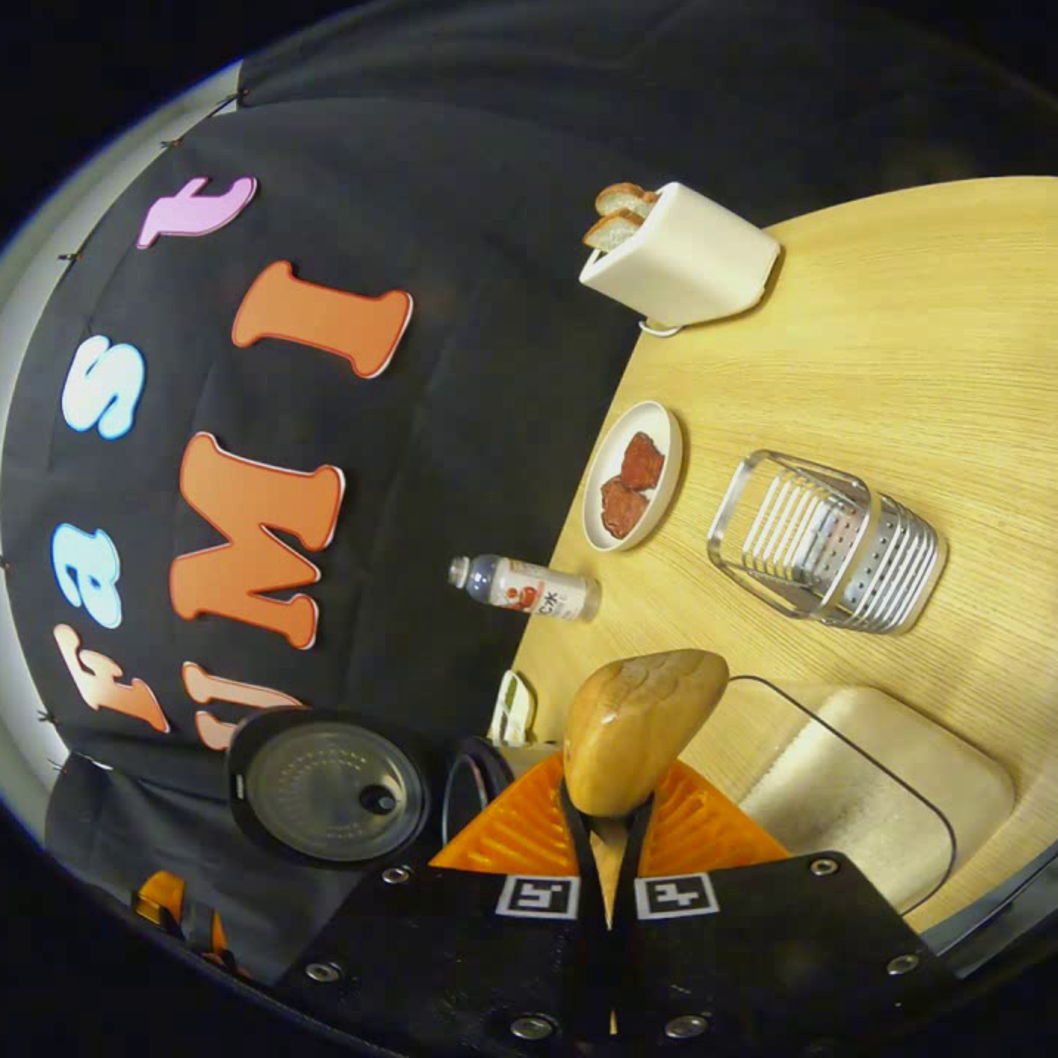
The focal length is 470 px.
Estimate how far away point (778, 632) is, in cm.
33.6
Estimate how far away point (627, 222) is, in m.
0.362
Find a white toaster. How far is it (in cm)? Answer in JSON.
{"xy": [682, 258], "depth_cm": 37.1}
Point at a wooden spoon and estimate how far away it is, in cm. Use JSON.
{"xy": [636, 726], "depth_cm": 9.4}
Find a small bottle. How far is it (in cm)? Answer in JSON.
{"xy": [527, 586], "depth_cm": 55.0}
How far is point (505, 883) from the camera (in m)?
0.063
